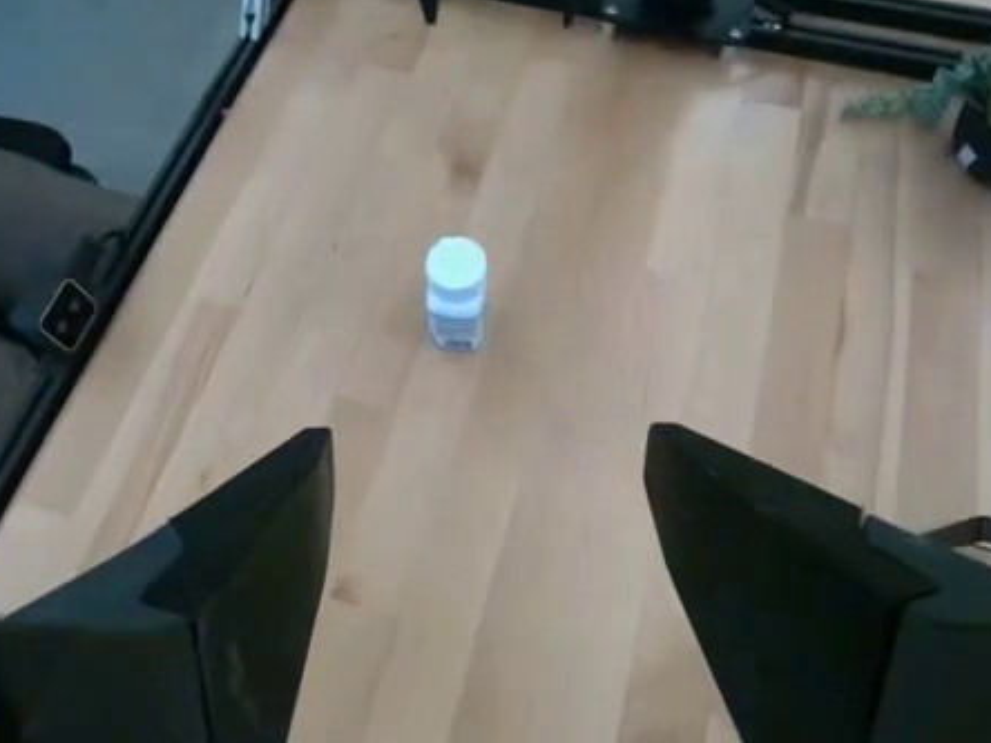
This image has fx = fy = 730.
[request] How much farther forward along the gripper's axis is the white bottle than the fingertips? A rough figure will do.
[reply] 14 inches
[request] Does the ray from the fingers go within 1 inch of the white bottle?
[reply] no
